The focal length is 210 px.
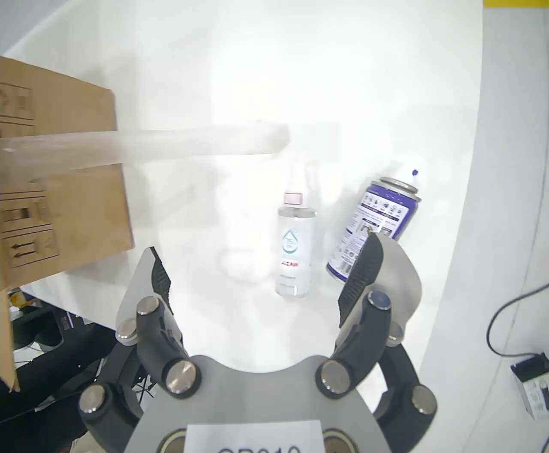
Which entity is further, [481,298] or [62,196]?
[481,298]

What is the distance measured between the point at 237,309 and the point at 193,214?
0.148m

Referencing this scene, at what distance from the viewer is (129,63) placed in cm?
26.6

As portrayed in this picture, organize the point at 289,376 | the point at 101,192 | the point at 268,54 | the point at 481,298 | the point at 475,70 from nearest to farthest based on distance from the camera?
the point at 289,376 → the point at 475,70 → the point at 268,54 → the point at 101,192 → the point at 481,298

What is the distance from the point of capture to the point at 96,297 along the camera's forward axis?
0.412 meters

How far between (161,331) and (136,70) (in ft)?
1.128

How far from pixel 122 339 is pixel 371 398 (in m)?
0.315

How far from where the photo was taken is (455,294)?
2.361 feet

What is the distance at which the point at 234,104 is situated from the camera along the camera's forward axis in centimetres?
23.3

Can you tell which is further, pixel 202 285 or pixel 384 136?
pixel 202 285

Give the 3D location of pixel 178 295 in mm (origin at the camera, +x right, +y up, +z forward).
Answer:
(-143, -110, 333)

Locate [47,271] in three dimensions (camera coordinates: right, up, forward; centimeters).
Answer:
(-26.0, -5.3, 23.5)

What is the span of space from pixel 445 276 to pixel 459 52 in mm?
204

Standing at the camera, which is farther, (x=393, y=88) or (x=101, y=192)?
(x=101, y=192)

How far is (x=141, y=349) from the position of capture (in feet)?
0.215

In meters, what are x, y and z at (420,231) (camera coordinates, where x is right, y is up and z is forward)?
(0.149, -0.005, 0.200)

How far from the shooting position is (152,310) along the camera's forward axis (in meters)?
0.078

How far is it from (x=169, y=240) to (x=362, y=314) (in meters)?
0.302

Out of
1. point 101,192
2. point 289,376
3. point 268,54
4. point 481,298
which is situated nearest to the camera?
point 289,376

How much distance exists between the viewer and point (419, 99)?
0.176m

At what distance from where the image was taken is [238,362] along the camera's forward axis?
0.322m

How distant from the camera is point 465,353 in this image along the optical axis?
739mm

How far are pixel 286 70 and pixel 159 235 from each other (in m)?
0.278
